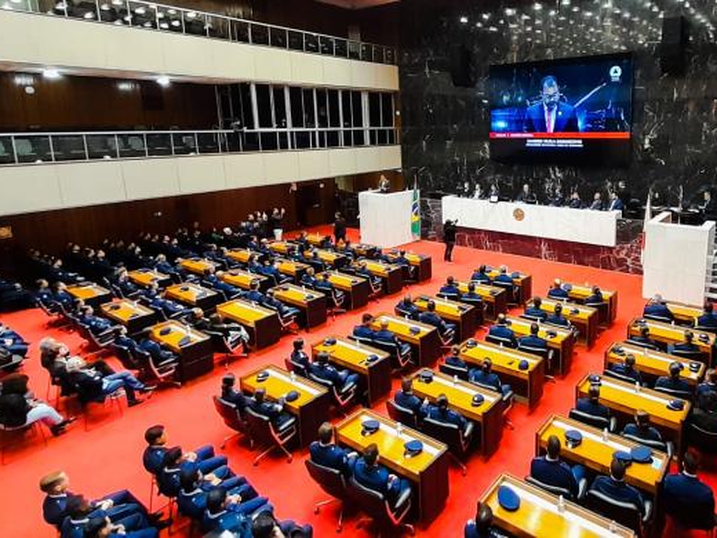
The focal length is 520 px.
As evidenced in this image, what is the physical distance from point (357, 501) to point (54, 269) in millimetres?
12983

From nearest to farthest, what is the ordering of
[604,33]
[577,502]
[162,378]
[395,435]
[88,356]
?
[577,502] → [395,435] → [162,378] → [88,356] → [604,33]

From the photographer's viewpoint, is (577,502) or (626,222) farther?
(626,222)

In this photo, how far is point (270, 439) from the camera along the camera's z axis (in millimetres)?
7160

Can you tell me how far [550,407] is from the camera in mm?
8402

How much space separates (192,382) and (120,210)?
1118cm

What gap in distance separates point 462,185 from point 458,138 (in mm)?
2039

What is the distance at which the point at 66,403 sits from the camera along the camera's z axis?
9394 millimetres

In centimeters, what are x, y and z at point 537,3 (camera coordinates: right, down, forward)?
(670, -995, 1915)

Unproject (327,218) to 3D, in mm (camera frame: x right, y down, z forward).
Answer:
(-1521, -2487, 25541)

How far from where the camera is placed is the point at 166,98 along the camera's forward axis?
19.8 m

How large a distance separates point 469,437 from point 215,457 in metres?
3.27

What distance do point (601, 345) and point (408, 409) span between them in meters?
5.68

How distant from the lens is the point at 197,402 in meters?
9.19

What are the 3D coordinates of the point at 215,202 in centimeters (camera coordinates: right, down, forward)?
(-587, -276, 2145)

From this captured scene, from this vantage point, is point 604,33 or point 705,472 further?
point 604,33

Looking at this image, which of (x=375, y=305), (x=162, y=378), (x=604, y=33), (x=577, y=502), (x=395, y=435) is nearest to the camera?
(x=577, y=502)

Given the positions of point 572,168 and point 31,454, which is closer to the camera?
point 31,454

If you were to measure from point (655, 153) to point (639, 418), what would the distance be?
46.8ft

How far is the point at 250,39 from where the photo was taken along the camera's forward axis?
1843 centimetres

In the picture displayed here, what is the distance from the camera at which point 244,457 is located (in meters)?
7.52

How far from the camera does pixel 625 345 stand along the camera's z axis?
8.64 metres

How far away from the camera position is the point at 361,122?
2386 centimetres
